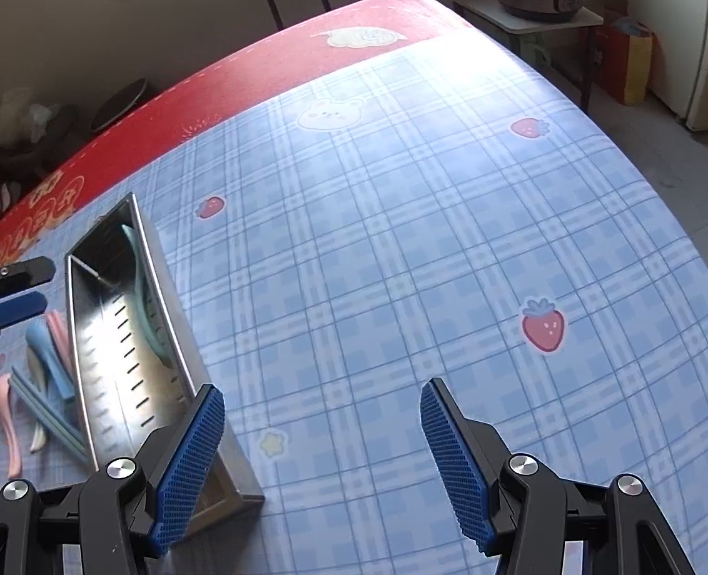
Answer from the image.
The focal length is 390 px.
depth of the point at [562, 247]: 206 millimetres
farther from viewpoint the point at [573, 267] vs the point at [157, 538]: the point at [573, 267]
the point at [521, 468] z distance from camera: 74 millimetres
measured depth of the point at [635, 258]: 188 millimetres
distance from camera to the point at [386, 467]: 178 millimetres
